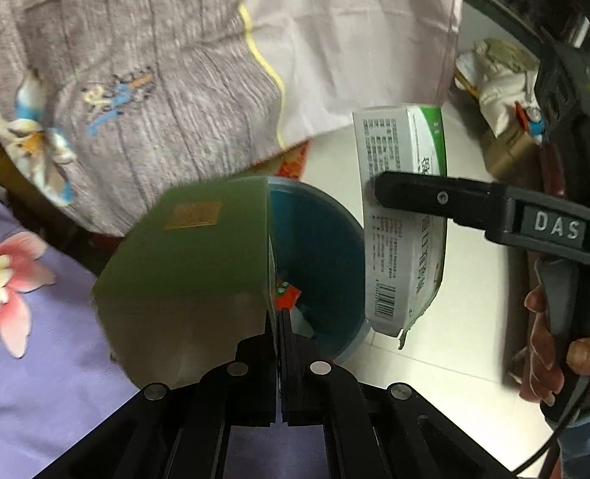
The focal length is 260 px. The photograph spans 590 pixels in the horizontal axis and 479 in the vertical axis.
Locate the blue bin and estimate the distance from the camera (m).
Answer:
(324, 249), 0.346 m

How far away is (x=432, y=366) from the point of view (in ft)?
2.155

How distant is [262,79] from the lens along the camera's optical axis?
33.9cm

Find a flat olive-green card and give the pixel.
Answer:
(193,274)

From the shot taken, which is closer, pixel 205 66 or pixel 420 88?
pixel 205 66

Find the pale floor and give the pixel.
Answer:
(473, 300)

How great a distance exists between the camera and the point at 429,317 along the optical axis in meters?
0.727

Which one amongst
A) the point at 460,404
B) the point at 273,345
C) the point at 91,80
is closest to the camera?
the point at 273,345

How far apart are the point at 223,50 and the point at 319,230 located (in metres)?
0.315

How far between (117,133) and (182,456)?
0.352 meters

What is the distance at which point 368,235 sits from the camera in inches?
5.69

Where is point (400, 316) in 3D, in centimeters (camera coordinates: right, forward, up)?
(6.9, 15.6, -4.9)

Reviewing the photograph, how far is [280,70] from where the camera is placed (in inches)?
14.04

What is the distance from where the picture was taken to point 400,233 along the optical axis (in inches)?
5.25

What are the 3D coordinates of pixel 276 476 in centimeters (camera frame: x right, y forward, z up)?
(-0.9, 12.2, -16.0)

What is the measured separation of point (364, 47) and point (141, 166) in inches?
16.57

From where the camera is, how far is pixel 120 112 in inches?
10.42

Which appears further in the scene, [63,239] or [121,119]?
[63,239]

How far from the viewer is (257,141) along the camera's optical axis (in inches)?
13.56

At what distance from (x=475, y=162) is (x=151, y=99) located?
1508 mm
